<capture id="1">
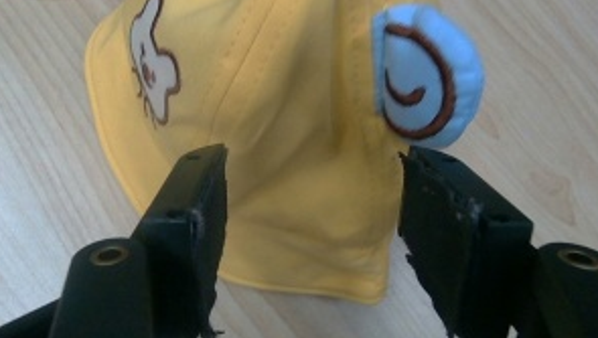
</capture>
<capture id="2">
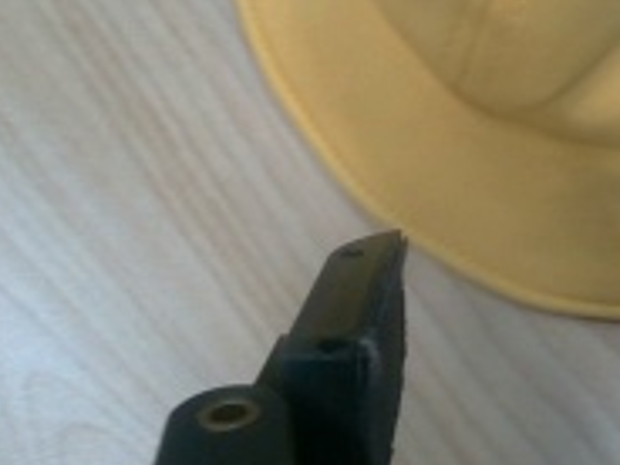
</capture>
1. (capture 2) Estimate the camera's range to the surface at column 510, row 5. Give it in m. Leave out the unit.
0.127
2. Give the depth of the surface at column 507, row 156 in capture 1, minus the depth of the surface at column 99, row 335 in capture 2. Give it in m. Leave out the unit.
0.090
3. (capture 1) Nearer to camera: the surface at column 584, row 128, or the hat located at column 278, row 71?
hat located at column 278, row 71
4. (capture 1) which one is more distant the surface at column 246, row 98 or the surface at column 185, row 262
surface at column 246, row 98
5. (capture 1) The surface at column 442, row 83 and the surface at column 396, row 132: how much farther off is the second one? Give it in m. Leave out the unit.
0.024
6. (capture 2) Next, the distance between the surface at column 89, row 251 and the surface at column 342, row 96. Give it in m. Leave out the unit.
0.072
